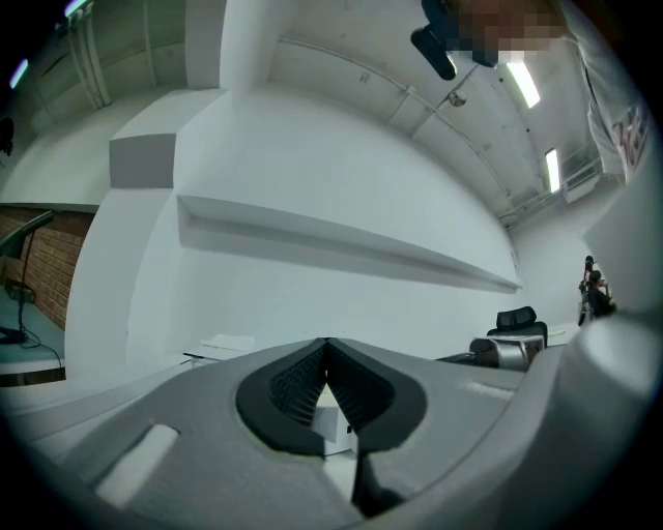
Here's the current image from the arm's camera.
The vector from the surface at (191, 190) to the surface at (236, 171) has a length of 203 millimetres.
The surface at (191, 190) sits 452 millimetres from the camera.
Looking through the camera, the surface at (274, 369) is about 65 millimetres away.
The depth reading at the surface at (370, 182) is 818 millimetres.
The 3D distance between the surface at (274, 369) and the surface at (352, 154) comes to 1096 millimetres.
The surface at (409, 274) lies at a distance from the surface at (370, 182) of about 616 millimetres.
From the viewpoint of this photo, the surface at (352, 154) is 861 millimetres away.
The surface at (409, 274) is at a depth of 935 millimetres.
